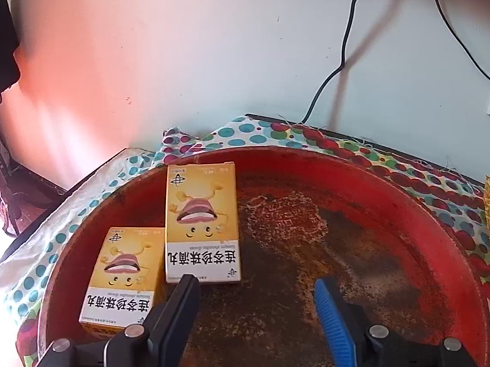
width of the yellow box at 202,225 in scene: 50 millimeters
